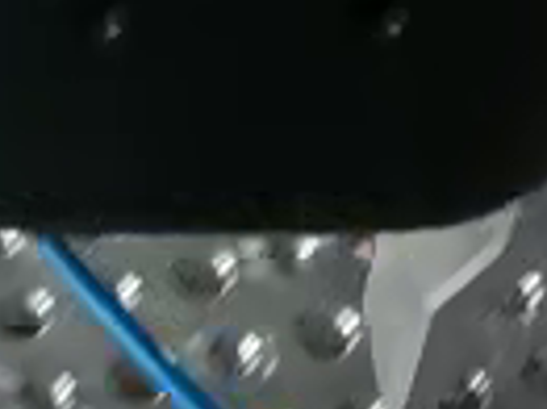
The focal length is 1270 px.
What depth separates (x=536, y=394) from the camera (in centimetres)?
18.8

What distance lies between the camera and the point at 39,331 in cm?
18.3

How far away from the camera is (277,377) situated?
18.4 centimetres

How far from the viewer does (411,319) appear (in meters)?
0.15

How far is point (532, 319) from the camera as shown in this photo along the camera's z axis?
0.20 metres

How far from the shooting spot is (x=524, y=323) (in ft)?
0.64

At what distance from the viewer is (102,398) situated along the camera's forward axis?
178 mm

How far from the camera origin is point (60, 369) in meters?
0.18
